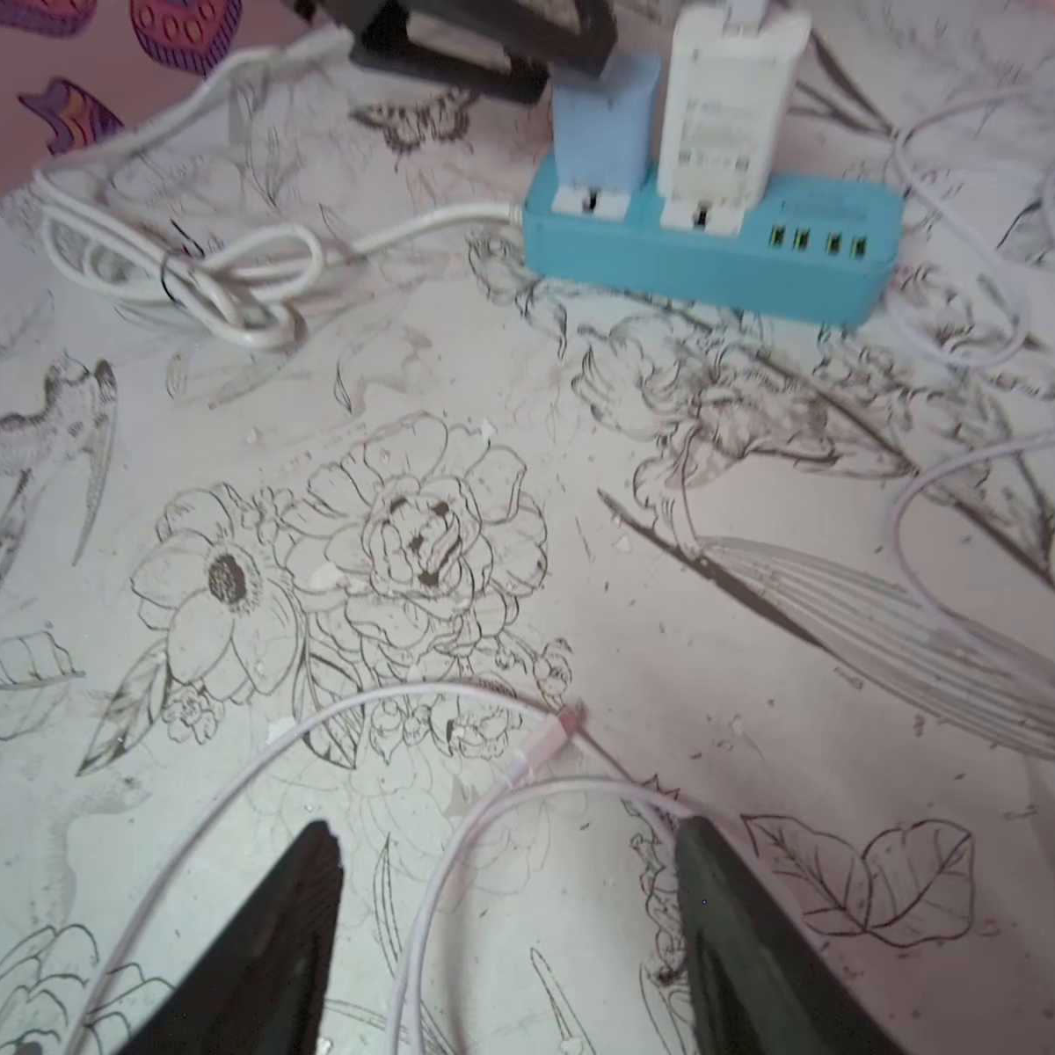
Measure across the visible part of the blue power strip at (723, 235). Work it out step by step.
Physical span ≈ 15.6 cm
Edge pixels: (524, 207), (895, 260)
Span in pixels = √((895 - 524)² + (260 - 207)²) = 375 px
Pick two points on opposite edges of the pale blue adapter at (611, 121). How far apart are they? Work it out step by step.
Physical span ≈ 4.2 cm
Edge pixels: (553, 115), (652, 126)
Span in pixels = √((652 - 553)² + (126 - 115)²) = 100 px
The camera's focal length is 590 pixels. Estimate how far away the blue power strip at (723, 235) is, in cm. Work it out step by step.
Depth = focal length × physical span / span in pixels = 590 × 15.6 / 375 = 24.5 cm
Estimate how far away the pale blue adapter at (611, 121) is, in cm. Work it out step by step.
Depth = focal length × physical span / span in pixels = 590 × 4.2 / 100 = 24.8 cm
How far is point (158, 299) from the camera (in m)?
0.316
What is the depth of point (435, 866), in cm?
19.4
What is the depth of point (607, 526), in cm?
23.6
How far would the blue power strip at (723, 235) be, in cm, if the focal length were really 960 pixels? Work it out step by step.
Depth = focal length × physical span / span in pixels = 960 × 15.6 / 375 = 39.9 cm
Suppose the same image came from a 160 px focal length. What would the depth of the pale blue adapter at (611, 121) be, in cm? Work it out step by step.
Depth = focal length × physical span / span in pixels = 160 × 4.2 / 100 = 6.7 cm
